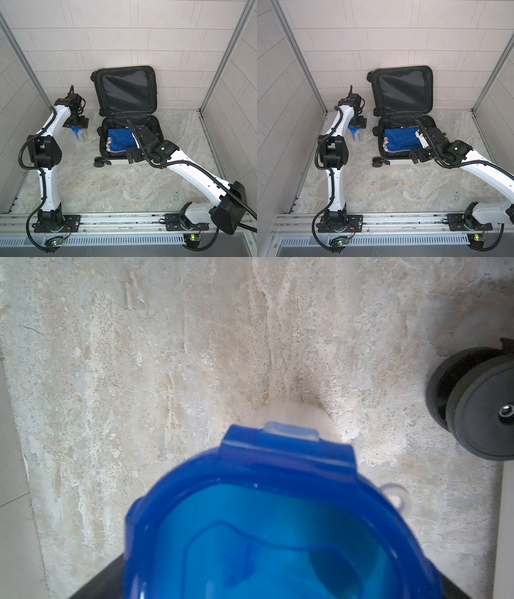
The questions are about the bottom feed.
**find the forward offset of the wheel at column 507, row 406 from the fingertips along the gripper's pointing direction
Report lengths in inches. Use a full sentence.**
The along-axis distance from the fingertips to the wheel at column 507, row 406 works out to 2.8in.

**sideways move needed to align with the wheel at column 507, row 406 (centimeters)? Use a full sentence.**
I need to move sideways to line up with the wheel at column 507, row 406, and the move is 13.9cm right.

